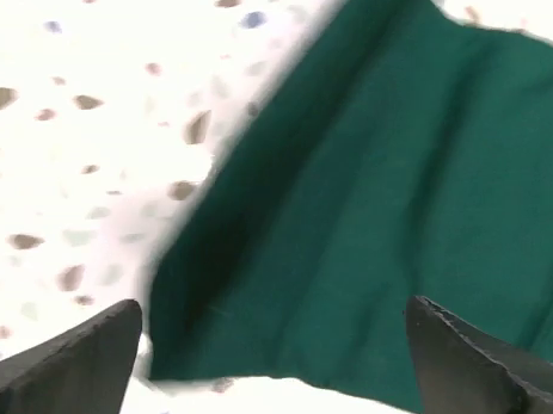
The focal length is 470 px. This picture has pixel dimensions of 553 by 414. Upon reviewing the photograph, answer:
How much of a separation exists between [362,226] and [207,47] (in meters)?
0.173

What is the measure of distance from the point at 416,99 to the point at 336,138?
2.72 inches

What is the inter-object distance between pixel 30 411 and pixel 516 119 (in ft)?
1.213

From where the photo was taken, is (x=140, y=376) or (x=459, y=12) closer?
(x=140, y=376)

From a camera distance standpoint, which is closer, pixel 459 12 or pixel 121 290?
pixel 121 290

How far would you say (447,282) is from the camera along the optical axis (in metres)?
0.346

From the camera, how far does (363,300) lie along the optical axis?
13.46 inches

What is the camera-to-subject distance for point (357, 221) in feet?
1.131

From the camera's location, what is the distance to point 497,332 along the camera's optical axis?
1.136ft

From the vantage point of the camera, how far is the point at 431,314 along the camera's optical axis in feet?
0.397

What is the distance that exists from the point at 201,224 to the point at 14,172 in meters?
0.134

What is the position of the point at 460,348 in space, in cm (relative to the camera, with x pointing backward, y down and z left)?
(-9.9, 3.1, -4.1)

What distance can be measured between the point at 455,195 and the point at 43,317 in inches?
12.34

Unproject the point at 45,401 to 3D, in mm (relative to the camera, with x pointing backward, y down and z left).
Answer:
(-91, 38, 45)

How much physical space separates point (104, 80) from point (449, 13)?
0.262 metres

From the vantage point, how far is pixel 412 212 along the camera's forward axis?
0.347 metres

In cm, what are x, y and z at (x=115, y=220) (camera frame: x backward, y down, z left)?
(-33.6, 1.0, 11.4)

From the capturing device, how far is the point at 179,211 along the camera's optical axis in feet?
1.113

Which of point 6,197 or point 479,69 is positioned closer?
point 6,197

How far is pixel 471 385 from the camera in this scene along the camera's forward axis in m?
0.094

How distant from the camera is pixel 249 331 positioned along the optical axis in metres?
0.337
